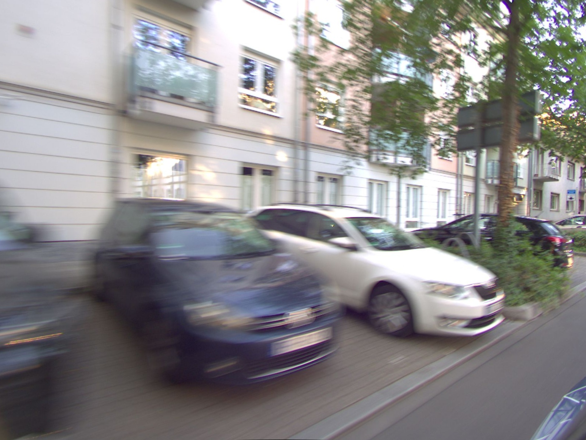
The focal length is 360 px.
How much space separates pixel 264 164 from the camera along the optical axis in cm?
1065

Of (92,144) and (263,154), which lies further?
(263,154)

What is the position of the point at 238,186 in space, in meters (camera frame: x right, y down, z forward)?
(-1.50, -0.88, 9.87)

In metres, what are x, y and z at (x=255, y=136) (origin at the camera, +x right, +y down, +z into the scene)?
(-1.07, -2.24, 10.17)

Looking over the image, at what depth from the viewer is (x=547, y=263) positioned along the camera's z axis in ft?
22.9

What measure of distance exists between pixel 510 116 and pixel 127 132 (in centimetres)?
779

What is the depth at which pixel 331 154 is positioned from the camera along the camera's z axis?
12.3 metres

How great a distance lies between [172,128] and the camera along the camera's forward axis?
858 cm

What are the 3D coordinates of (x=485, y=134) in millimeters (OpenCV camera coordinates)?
(4528, -1936, 8692)

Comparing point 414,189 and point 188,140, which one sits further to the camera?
point 414,189

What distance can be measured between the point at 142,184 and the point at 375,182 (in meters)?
9.07

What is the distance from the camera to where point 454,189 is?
18591mm

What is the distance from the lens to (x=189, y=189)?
905cm

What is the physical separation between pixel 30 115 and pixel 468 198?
19.8 m

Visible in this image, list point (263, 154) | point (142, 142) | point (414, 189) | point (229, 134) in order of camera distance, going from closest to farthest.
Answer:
point (142, 142) → point (229, 134) → point (263, 154) → point (414, 189)

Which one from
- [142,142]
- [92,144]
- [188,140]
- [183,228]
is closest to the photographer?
[183,228]

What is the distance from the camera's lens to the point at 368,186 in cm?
1424

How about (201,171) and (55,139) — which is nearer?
(55,139)

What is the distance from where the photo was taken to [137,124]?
8.02 m

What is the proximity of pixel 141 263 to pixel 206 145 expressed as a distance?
6.12 metres

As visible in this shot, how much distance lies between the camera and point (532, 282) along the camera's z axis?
19.7 feet

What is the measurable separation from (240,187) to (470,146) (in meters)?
6.01

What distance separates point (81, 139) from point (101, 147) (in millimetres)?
387
